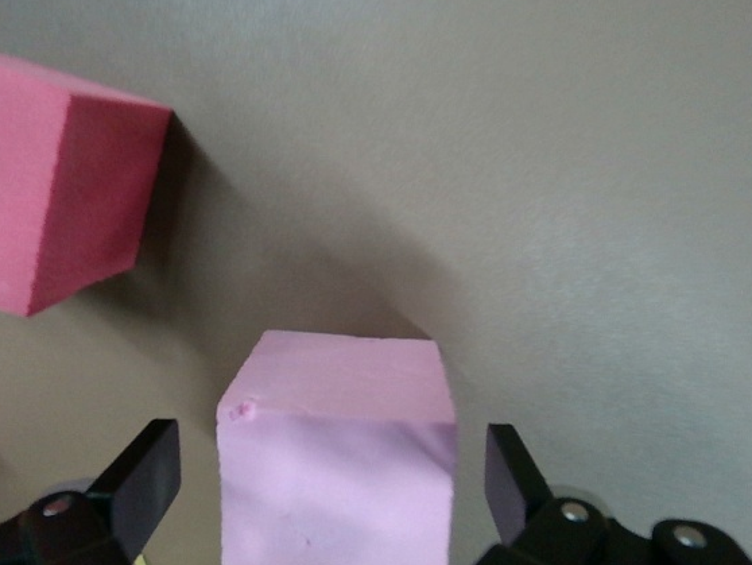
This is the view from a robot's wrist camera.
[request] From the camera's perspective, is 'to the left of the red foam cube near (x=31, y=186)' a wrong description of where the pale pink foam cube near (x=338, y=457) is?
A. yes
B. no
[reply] A
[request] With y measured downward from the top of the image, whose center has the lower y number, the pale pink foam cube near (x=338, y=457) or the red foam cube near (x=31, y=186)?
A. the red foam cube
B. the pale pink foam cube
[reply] A
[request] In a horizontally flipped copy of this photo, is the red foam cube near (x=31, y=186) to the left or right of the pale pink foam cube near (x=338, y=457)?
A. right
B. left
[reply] A
